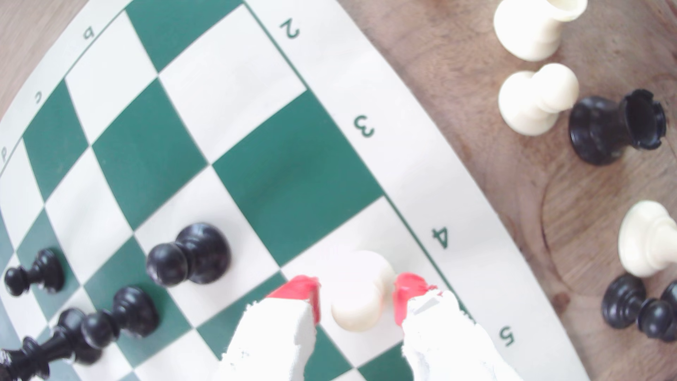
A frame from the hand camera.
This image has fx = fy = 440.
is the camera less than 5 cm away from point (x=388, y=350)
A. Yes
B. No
B
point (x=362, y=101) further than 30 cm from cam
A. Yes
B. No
B
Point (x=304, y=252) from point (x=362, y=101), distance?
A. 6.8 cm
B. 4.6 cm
B
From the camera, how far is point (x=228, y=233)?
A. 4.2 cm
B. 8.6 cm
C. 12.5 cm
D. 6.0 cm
C
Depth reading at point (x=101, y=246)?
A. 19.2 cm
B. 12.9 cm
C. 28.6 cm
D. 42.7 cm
B
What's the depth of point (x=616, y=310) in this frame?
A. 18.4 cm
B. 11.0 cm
B
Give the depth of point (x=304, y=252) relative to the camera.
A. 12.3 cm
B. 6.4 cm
A
